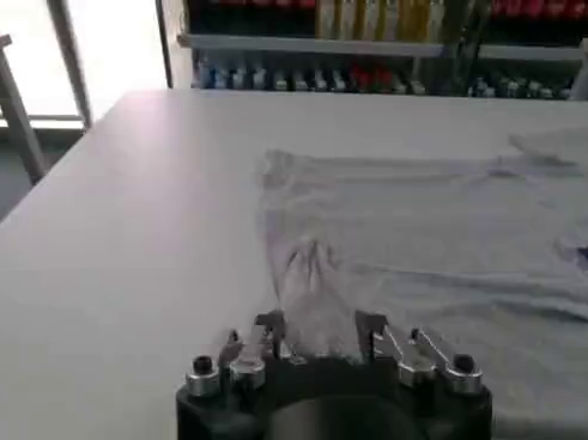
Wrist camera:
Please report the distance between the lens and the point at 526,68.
62 in.
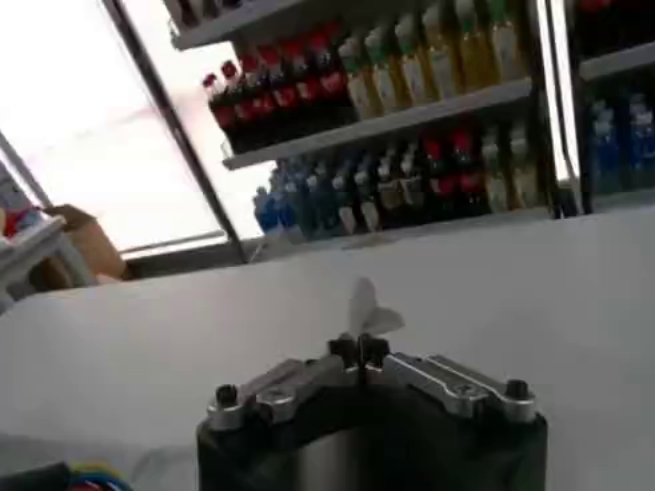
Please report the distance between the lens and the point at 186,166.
92 in.
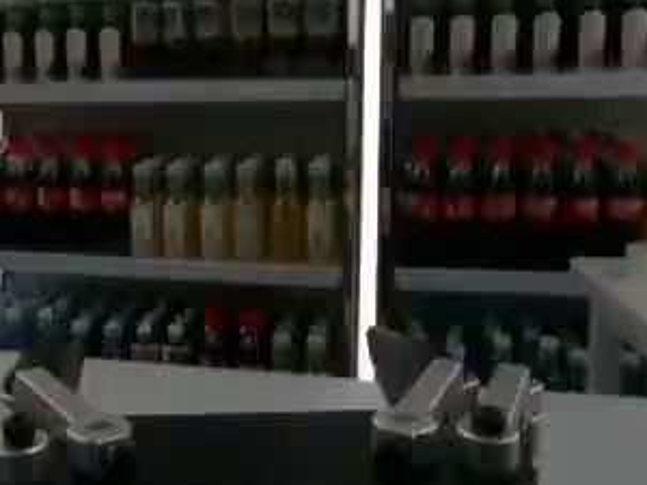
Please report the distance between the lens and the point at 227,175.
56 in.
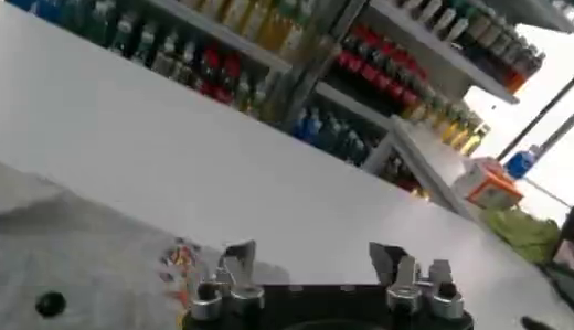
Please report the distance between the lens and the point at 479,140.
66 in.
